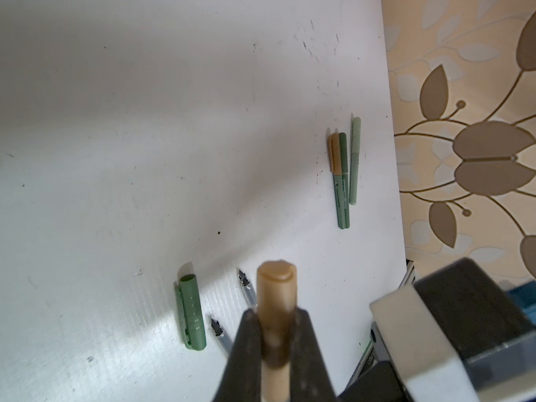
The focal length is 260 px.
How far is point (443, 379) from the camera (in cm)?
8.8
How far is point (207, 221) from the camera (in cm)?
23.2
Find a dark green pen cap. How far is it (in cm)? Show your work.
Position in the image: (189, 301)
Opposite edges: (184, 276), (196, 350)
Size in pixels = sqrt((196 - 184)**2 + (350 - 276)**2) = 75 px
Physical size ~ 5.9 cm
Distance = focal length * physical size / size in pixels = 260 * 5.9 / 75 = 20.5 cm
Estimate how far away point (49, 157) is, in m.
0.153
